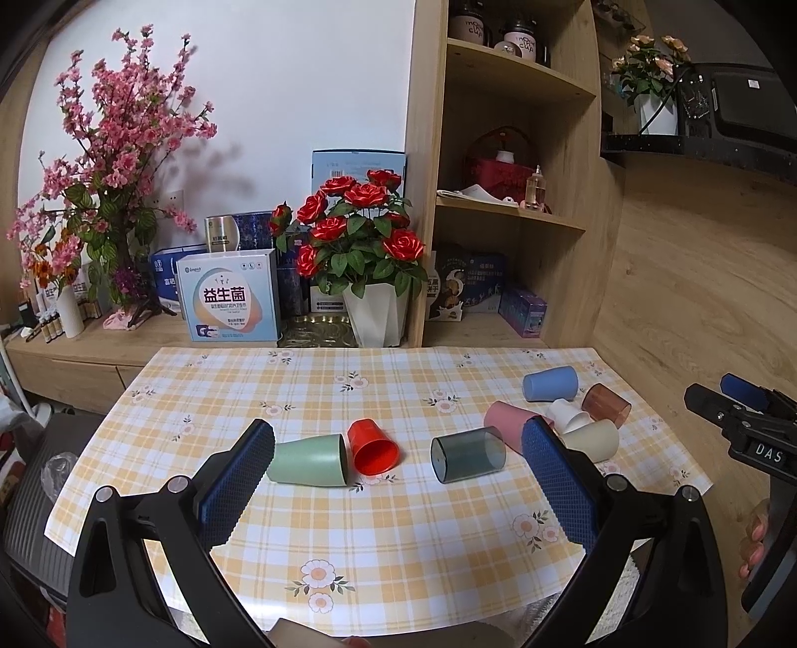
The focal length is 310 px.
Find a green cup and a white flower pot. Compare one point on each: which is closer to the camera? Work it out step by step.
Green cup: pixel (317, 460), depth ~ 35.0 cm
White flower pot: pixel (377, 316), depth ~ 70.9 cm
Comparison: 35.0 < 70.9
Closer: green cup
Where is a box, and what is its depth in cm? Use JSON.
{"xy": [228, 291], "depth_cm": 70.1}
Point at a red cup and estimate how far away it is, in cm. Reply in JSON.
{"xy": [374, 453], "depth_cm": 42.9}
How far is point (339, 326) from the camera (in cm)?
88.2
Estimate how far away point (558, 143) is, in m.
0.694
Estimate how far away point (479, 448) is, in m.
0.385
